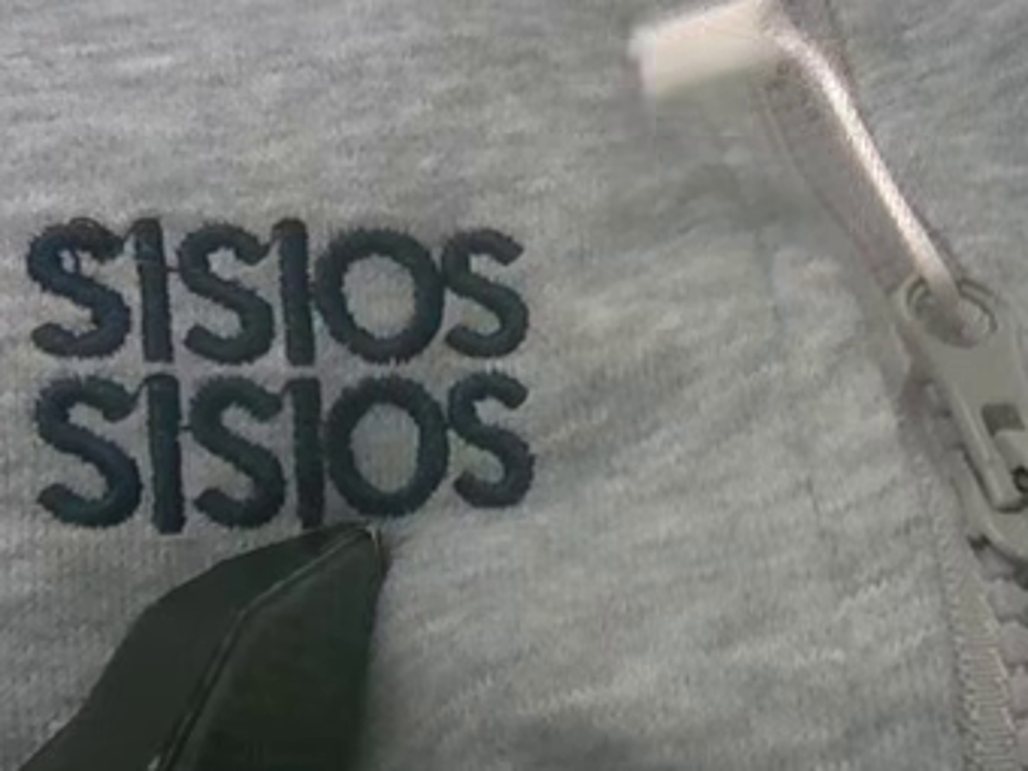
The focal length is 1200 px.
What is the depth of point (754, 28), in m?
0.11
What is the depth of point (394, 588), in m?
0.10
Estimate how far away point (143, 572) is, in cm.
9.8
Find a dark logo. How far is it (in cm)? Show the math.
Position in the image: (270, 294)
Endpoints: (275, 226), (286, 507)
Span in pixels = √((286 − 275)² + (507 − 226)²) = 281 px
True span ≈ 2.5 cm
Distance from the camera = focal length × true span / span in pixels = 1200 × 2.5 / 281 = 10.7 cm
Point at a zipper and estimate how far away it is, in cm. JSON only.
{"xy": [1023, 527], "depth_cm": 9.5}
